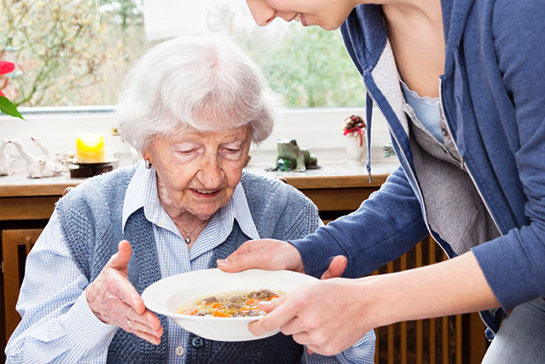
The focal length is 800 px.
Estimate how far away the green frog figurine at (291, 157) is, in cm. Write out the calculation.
Edge pixels: (271, 167), (318, 169)
Actual size: about 14.9 cm
Size in the image = sqrt((318 - 271)^2 + (169 - 167)^2) = 47 px
Distance from the camera = focal length * actual size / size in the image = 800 * 14.9 / 47 = 253.6 cm
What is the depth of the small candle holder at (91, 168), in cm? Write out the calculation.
Edge pixels: (68, 167), (114, 167)
Actual size: about 13.6 cm
Size in the image = 114 - 68 = 46 px
Distance from the camera = focal length * actual size / size in the image = 800 * 13.6 / 46 = 236.5 cm
